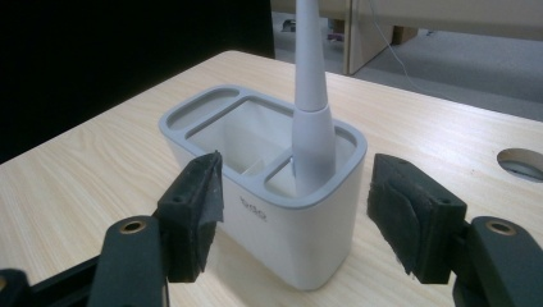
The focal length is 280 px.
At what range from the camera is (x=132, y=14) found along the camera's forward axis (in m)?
0.691

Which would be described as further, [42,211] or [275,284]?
[42,211]

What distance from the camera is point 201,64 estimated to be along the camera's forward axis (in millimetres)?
558

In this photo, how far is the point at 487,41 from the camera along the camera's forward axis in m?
1.753

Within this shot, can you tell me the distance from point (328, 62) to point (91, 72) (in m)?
1.502

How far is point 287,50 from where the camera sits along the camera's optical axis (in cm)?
212.7

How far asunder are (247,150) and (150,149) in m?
0.180

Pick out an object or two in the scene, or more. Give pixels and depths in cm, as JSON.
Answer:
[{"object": "caddy", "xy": [282, 216], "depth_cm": 14.3}, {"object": "handle", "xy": [311, 128], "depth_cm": 13.3}]

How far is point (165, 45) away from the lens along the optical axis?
0.792 metres

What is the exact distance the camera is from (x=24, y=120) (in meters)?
0.547

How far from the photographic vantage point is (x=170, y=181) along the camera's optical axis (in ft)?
1.052

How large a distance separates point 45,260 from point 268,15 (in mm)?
1225

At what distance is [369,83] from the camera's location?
16.59 inches

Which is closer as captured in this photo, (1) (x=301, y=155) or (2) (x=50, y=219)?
(1) (x=301, y=155)

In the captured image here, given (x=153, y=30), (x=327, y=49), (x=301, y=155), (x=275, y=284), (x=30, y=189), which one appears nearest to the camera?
(x=301, y=155)

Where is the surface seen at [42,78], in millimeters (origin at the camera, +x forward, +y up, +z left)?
(556, 150, 459)

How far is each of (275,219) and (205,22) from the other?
0.926m

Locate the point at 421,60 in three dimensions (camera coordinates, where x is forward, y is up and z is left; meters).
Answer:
(1.678, 0.562, -0.916)
